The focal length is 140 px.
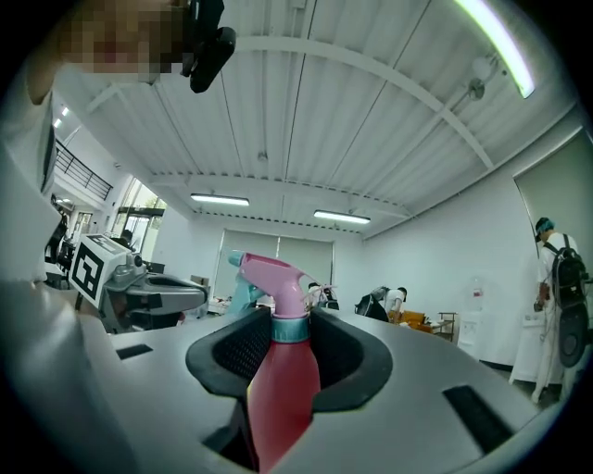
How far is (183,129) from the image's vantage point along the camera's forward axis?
4.131 feet

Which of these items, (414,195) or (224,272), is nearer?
(414,195)

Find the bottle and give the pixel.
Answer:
(275, 393)

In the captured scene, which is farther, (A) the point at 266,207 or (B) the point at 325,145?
(A) the point at 266,207

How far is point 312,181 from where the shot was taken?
2264 millimetres

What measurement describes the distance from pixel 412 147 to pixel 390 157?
32.2cm

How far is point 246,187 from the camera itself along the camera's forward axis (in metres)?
2.21

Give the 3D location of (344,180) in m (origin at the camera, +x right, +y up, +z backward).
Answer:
(0.785, 0.928, -2.124)

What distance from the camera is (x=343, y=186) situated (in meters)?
2.28

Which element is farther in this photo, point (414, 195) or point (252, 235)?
point (252, 235)

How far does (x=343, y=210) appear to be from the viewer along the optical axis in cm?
315.6

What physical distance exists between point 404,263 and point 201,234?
5418mm

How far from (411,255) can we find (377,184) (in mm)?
1761

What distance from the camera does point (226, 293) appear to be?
139.30 inches

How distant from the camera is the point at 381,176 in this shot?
6.141ft

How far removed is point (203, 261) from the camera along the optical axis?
356.9 cm

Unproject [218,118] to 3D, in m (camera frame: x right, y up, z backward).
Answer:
(-0.901, 1.371, -1.212)

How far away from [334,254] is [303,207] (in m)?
1.80
